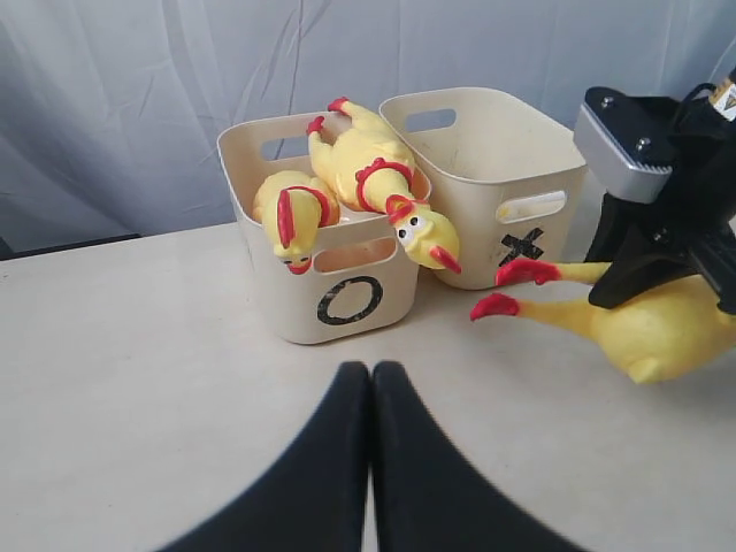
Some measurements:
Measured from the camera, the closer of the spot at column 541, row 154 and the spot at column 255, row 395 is the spot at column 255, row 395.
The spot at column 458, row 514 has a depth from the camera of 66 mm.
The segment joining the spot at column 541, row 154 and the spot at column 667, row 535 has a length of 410 mm.
